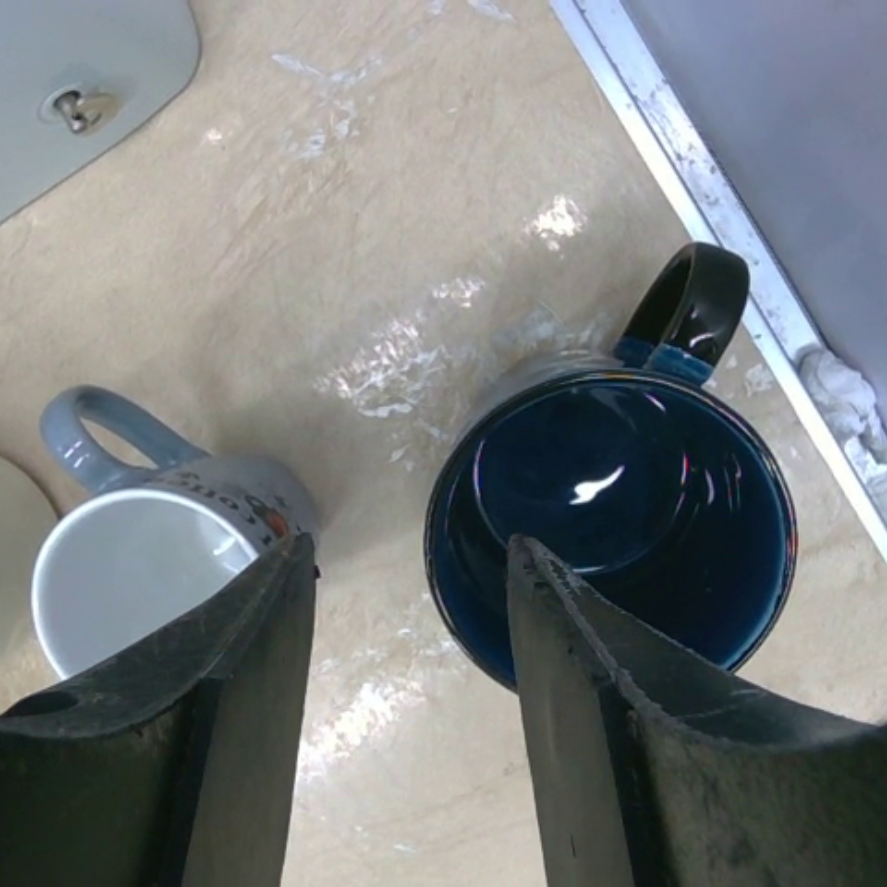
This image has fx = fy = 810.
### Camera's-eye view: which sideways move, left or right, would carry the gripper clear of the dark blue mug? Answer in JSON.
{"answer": "left"}

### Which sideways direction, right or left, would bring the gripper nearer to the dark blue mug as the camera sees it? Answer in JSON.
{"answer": "right"}

